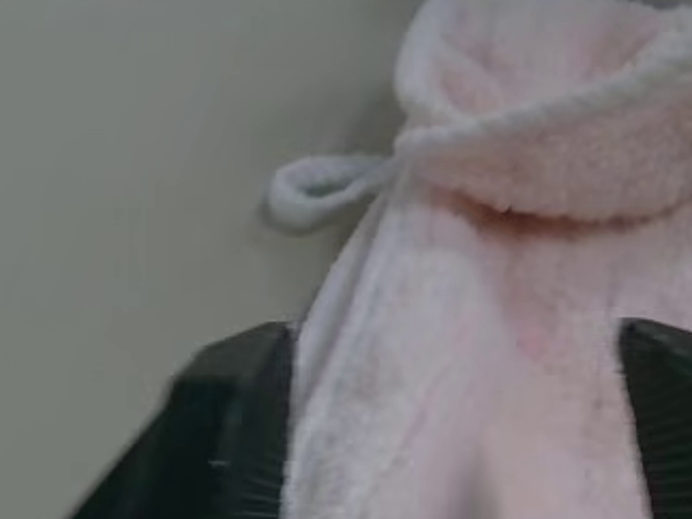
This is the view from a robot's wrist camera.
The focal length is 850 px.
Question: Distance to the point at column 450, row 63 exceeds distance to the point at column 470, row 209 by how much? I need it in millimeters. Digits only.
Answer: 31

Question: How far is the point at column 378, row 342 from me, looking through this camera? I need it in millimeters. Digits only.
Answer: 151

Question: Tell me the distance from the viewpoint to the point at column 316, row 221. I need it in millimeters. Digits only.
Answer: 239

